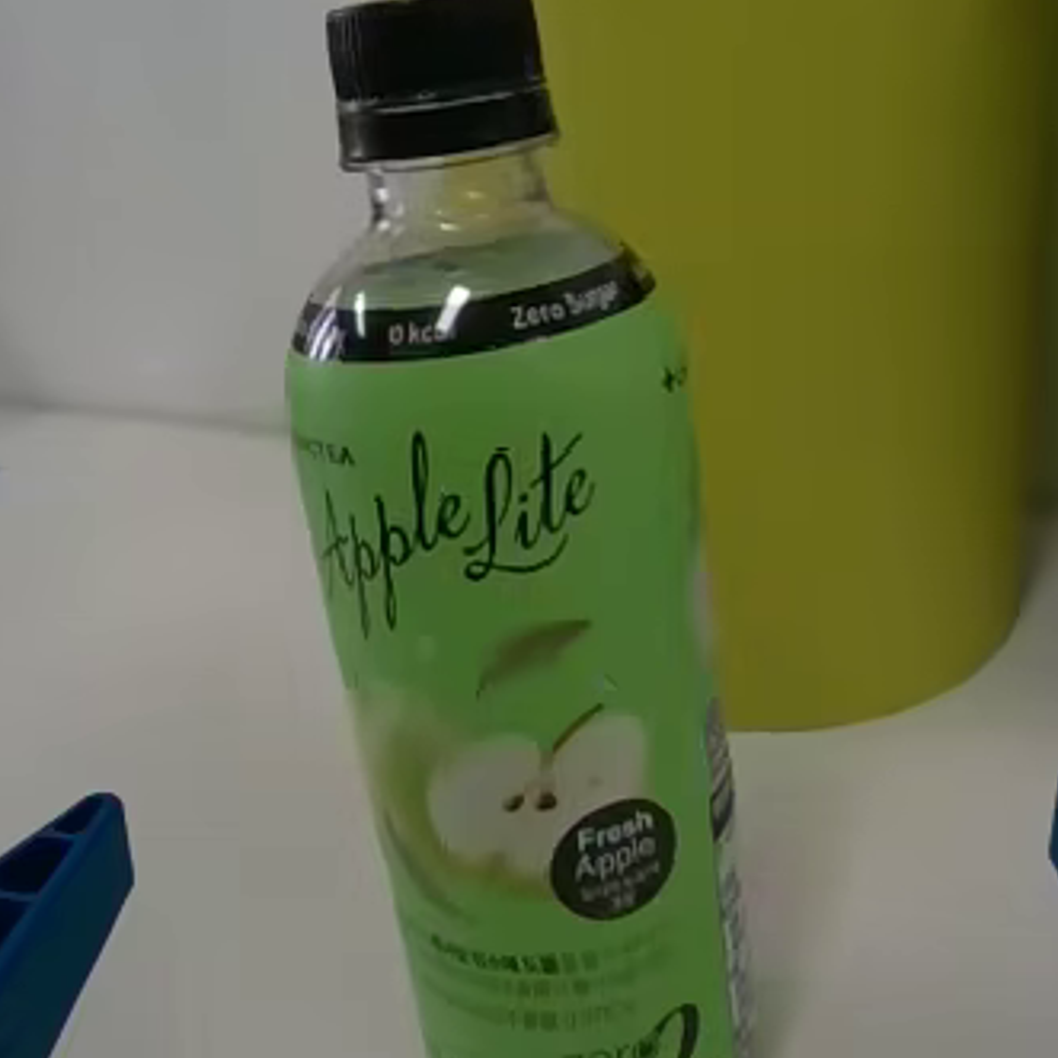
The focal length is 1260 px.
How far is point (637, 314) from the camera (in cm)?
17.6
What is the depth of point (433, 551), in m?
0.173
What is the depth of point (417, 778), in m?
0.189
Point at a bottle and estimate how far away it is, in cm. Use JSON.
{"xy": [493, 445], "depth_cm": 16.7}
